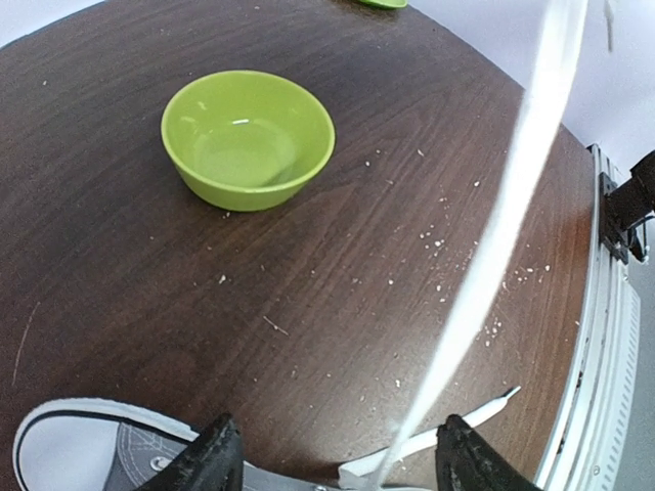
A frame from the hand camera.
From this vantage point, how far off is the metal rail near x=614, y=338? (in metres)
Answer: 0.308m.
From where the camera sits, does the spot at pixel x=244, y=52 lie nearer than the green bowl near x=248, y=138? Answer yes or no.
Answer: No.
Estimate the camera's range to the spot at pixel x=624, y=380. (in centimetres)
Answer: 28.6cm.
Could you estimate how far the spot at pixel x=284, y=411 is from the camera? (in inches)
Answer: 7.3in.
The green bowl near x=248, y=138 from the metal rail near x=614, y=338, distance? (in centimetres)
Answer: 44.2cm.
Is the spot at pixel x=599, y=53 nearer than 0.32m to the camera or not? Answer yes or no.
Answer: No.
